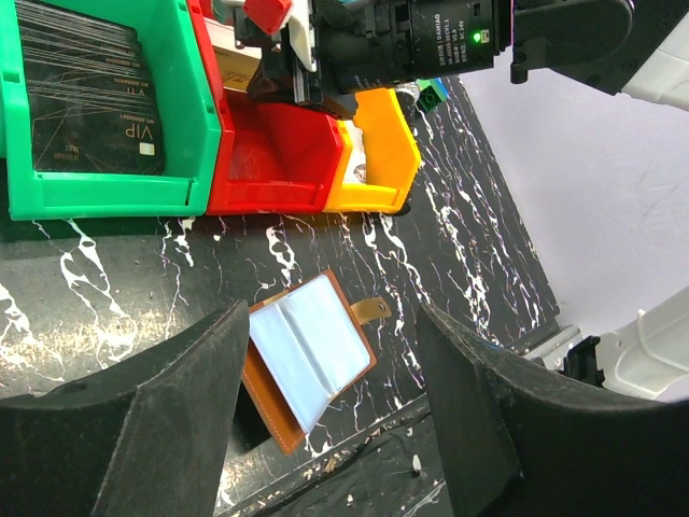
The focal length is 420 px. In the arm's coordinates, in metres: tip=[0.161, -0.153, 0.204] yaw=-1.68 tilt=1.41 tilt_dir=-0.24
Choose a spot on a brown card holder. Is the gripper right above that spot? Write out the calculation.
Brown card holder: pixel (276, 414)
Spot straight below the gripper: (145, 392)
Offset right in the picture: about 0.080 m
Offset up in the picture: about -0.009 m
Picture right, in the arm's axes = (cos(yaw), sin(yaw)) = (cos(-1.68), sin(-1.68)) = (-0.109, -0.994)
Picture up, in the arm's axes = (-sin(yaw), cos(yaw)) = (0.994, -0.109)
Move = offset right * picture right + offset up * picture up = 0.080 * (-0.109, -0.994) + (-0.009) * (0.994, -0.109) = (-0.018, -0.079) m
Goal = tip + move = (0.161, -0.153) + (-0.018, -0.079) = (0.143, -0.232) m
Length of the move = sqrt((-0.018)^2 + (-0.079)^2) = 0.081 m
Lined up (within 0.02 m)? 0.081 >= 0.02, so no
